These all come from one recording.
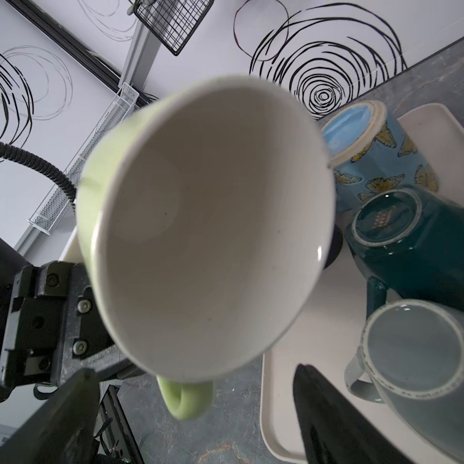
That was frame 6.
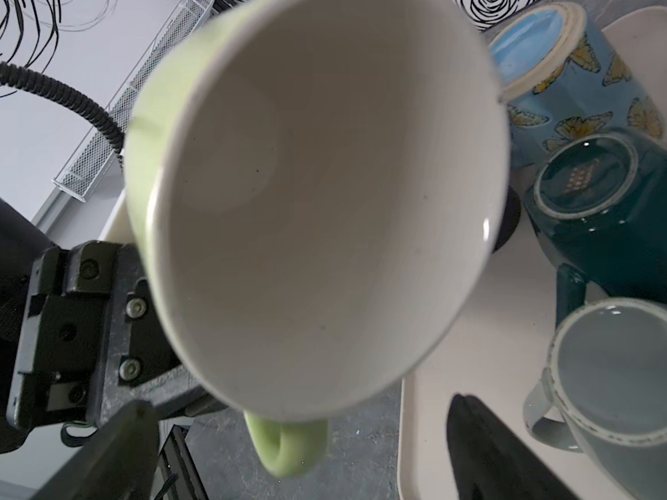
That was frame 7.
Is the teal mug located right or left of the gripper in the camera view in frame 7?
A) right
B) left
A) right
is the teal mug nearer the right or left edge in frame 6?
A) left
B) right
B) right
